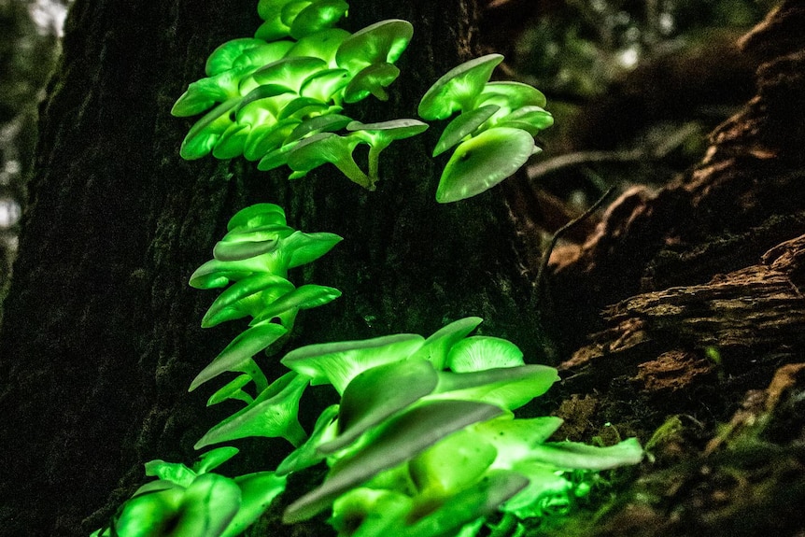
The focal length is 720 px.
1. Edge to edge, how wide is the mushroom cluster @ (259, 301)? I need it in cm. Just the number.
11.9
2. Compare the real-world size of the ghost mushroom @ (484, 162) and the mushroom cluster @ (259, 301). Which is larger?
mushroom cluster
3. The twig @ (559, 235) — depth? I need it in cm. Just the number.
66.0
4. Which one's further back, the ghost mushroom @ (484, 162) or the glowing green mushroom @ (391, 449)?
ghost mushroom
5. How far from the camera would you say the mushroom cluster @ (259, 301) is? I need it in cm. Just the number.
59.8
